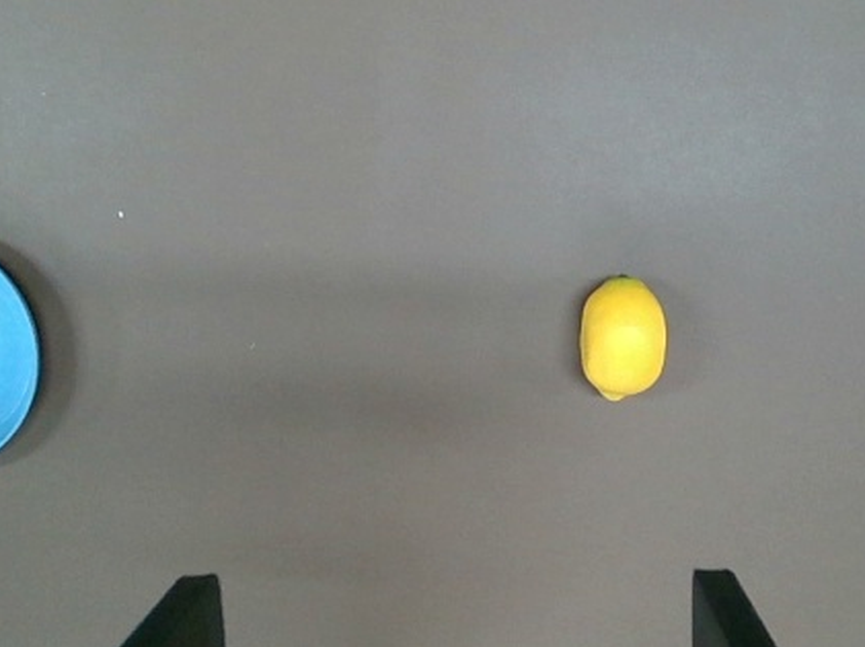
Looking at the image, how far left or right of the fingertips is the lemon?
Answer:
0.092m right to line up with the lemon.
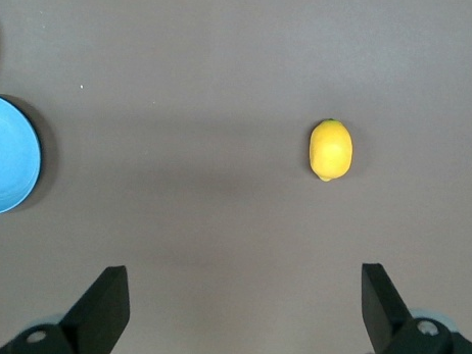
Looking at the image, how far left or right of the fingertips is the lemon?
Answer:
0.099m right to line up with the lemon.
